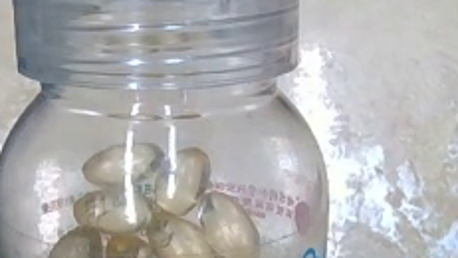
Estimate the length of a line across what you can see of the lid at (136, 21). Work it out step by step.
Real size ~ 3.7 cm
Edges: (16, 21), (296, 21)
Apparent size = 296 - 16 = 280 px
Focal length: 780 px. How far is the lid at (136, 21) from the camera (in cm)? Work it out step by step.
Depth = focal length * real size / apparent size = 780 * 3.7 / 280 = 10.3 cm
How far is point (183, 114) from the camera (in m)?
0.10
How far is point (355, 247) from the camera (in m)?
0.33
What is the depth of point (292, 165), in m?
0.11
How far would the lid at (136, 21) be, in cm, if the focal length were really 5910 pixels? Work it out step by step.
Depth = focal length * real size / apparent size = 5910 * 3.7 / 280 = 78.1 cm
